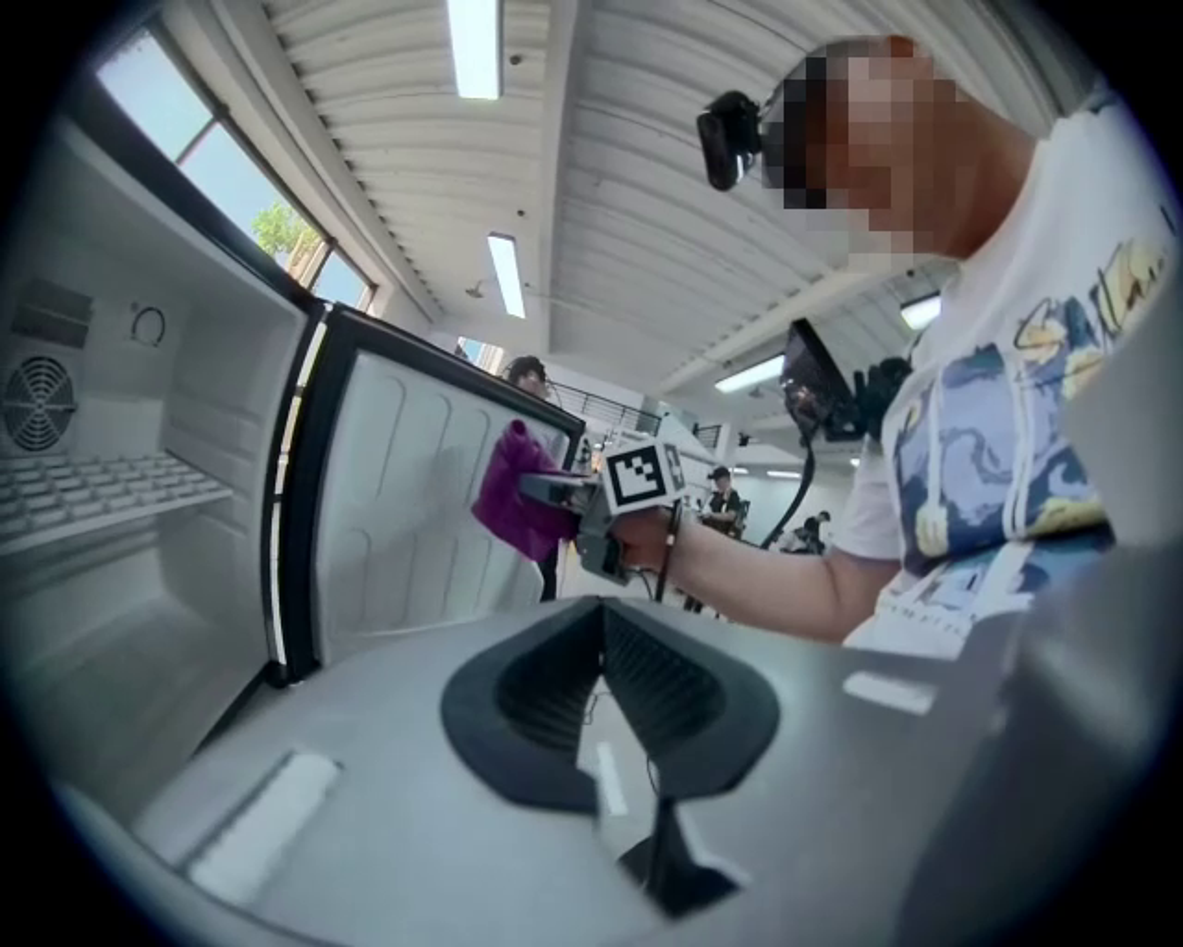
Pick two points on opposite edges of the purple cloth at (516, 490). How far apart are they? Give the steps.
Actual size ≈ 12.7 cm
Edges: (490, 459), (558, 540)
Size in pixels = √((558 - 490)² + (540 - 459)²) = 106 px
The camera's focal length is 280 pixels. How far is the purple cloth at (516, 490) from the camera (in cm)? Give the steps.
Depth = focal length × actual size / size in pixels = 280 × 12.7 / 106 = 33.5 cm
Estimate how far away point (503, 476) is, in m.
0.318
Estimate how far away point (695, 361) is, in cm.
314.4
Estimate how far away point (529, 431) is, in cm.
32.6
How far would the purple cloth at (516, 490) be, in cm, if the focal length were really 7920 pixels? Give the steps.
Depth = focal length × actual size / size in pixels = 7920 × 12.7 / 106 = 948.9 cm
